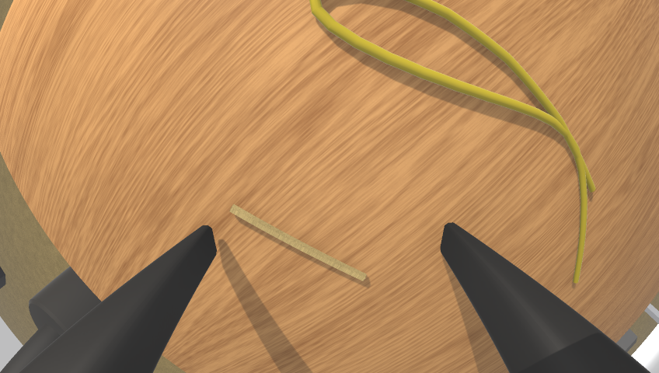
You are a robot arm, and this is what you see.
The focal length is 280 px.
Operator: Would you say the spot at pixel (x=252, y=169) lies more than 0.2 meters from where the camera is?
[1] No
[2] Yes
Robot: [1]
Operator: Along the viewing direction, how far away is the spot at pixel (x=78, y=81)?
[1] 0.06 meters
[2] 0.22 meters
[3] 0.09 meters
[4] 0.14 meters
Robot: [3]
Operator: Work out how far the spot at pixel (x=395, y=22) is from the camera's viewpoint.
[1] 0.09 meters
[2] 0.05 meters
Robot: [1]
Operator: What's the z-distance of the spot at pixel (x=264, y=36) from the camera?
[1] 0.37 meters
[2] 0.05 meters
[3] 0.19 meters
[4] 0.09 meters
Robot: [4]
Operator: What's the depth to the spot at pixel (x=115, y=194)?
[1] 0.54 meters
[2] 0.11 meters
[3] 1.17 meters
[4] 0.24 meters
Robot: [2]
Operator: Camera-to-spot at pixel (x=521, y=47) range?
[1] 0.09 meters
[2] 0.16 meters
Robot: [1]
Operator: How far away from the viewer does the spot at pixel (x=499, y=91) sit?
[1] 0.02 meters
[2] 0.10 meters
[3] 0.04 meters
Robot: [2]
